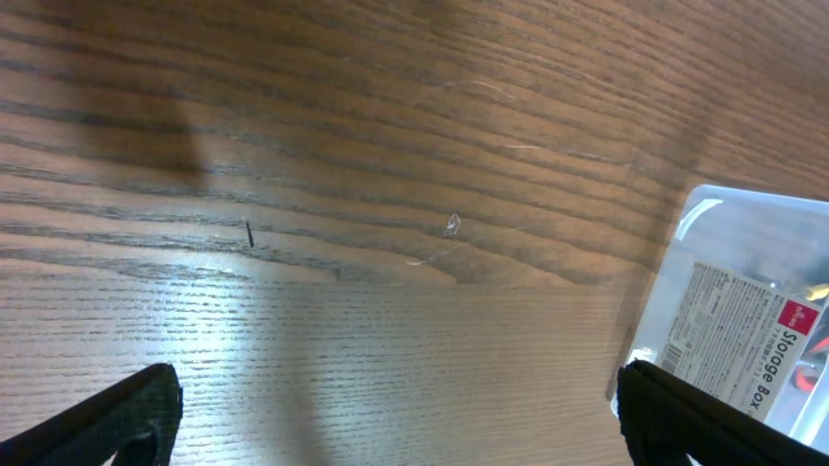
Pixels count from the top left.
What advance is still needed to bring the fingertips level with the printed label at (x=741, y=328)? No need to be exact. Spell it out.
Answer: Ten centimetres
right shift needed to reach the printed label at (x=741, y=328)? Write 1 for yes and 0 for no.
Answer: 1
